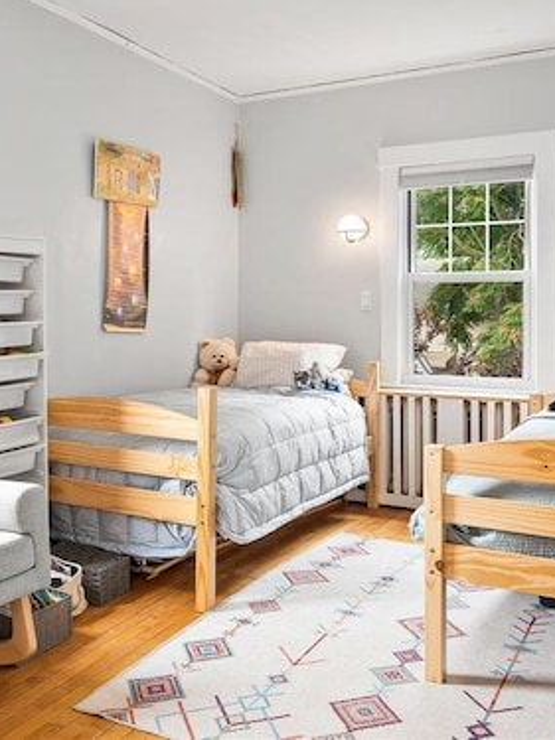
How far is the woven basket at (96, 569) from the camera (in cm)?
330.3
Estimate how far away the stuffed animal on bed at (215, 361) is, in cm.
493.8
